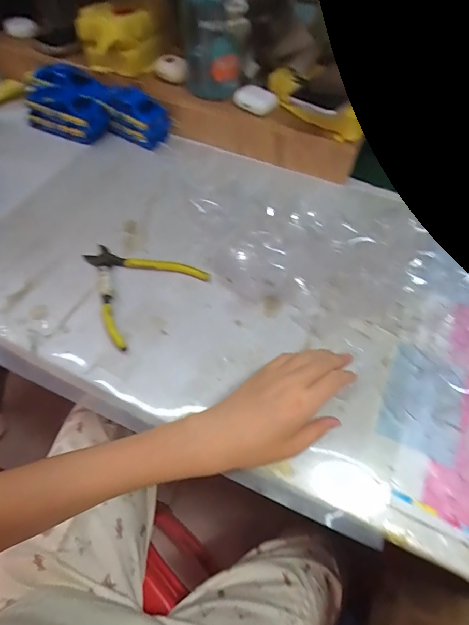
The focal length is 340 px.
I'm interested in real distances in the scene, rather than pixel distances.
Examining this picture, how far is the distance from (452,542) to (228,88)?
2.144 feet

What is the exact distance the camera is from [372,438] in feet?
1.038

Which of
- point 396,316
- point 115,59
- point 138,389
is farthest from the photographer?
point 115,59

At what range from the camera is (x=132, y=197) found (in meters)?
0.496

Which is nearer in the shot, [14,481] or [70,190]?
[14,481]

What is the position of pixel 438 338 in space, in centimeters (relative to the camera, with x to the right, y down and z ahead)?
(22.3, 2.9, 37.6)

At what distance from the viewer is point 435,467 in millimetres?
306

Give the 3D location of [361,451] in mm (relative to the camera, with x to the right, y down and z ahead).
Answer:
(114, 125, 310)

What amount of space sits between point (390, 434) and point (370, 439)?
0.020 metres

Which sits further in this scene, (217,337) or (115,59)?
(115,59)

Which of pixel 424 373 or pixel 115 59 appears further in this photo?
pixel 115 59

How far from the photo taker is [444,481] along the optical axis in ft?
0.984

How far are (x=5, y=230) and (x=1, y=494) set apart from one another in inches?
13.07

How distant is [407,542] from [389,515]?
0.022 meters

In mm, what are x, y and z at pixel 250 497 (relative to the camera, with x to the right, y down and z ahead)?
(42, 488, 906)

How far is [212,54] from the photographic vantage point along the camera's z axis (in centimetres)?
51.3

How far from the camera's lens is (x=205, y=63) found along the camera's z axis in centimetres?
53.1

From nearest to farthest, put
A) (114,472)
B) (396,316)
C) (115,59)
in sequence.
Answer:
(114,472) < (396,316) < (115,59)

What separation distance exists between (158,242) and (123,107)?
0.911 feet

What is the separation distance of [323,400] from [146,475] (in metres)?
0.151

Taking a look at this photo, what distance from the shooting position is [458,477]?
0.990ft

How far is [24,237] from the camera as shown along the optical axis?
0.446 metres

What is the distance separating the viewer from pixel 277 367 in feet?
0.974
